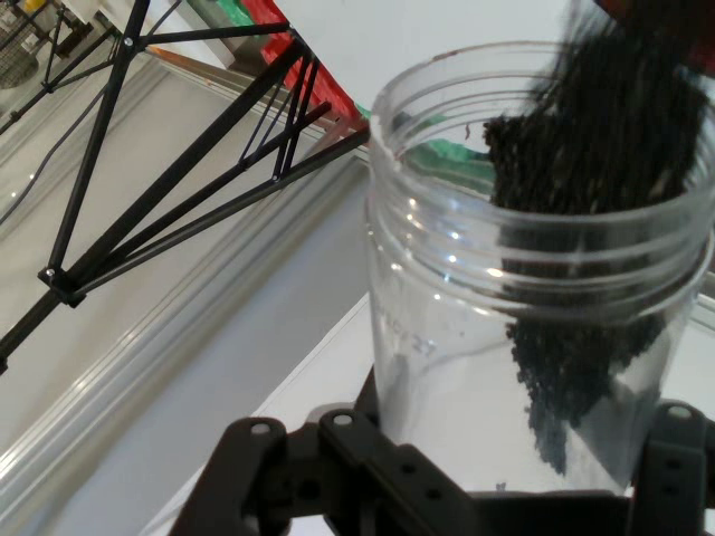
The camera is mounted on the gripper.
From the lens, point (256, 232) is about 1065 millimetres away.
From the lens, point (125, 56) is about 805 millimetres away.
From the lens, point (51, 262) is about 840 millimetres away.
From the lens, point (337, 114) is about 1071 millimetres away.
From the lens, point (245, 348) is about 981 millimetres away.
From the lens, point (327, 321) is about 897 millimetres away.
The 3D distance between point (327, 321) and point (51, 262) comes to 350 millimetres.
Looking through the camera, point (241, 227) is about 1074 millimetres away.
